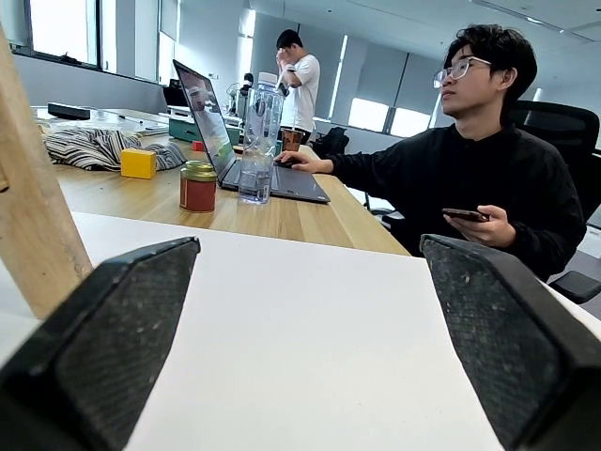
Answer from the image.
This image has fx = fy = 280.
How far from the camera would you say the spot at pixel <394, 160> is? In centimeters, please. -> Approximately 93.1 centimeters.
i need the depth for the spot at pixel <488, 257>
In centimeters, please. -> About 6.7 centimeters from the camera.
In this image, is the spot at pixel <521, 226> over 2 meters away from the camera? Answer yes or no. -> No
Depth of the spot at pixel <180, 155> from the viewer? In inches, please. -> 27.6 inches.
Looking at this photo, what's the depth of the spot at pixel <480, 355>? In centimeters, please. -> Somewhere near 7.0 centimeters.
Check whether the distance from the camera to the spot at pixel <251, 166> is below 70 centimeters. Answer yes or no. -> Yes
